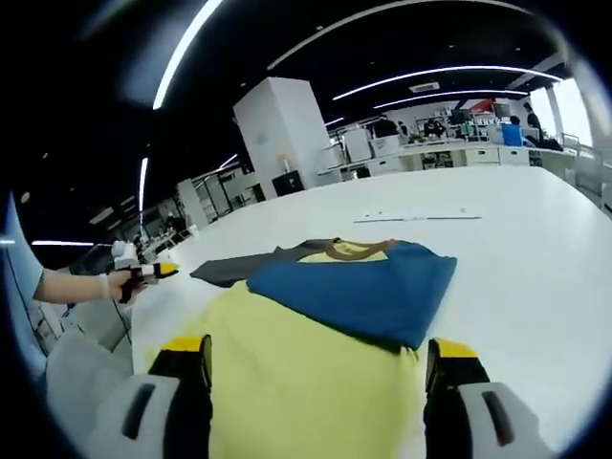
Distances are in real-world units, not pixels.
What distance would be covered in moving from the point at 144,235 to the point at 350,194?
6.163m

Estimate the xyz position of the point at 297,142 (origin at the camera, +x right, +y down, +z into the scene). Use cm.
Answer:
(-26.3, -146.4, 258.8)

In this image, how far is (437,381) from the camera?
60 millimetres

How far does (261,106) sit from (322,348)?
10.622 ft

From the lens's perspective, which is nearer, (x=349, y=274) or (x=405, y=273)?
(x=405, y=273)

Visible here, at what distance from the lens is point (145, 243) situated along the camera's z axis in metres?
4.115

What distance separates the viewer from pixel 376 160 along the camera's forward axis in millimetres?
2078

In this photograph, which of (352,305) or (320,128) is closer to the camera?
(352,305)

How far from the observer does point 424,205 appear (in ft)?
1.413

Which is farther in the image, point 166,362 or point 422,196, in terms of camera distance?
point 422,196

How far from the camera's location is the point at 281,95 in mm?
2306

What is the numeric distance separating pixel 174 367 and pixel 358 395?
0.131 meters

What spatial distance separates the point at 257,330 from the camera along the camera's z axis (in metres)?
0.234

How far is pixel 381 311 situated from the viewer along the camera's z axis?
7.70 inches

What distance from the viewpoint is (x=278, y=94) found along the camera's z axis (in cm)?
226.5

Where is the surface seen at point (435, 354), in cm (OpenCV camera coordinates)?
(5.7, 5.2, 7.4)

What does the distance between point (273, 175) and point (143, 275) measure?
287.7 cm

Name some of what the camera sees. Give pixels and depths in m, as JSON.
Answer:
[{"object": "grey strip", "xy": [229, 270], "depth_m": 0.449}, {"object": "yellow T-shirt", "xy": [306, 373], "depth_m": 0.158}]
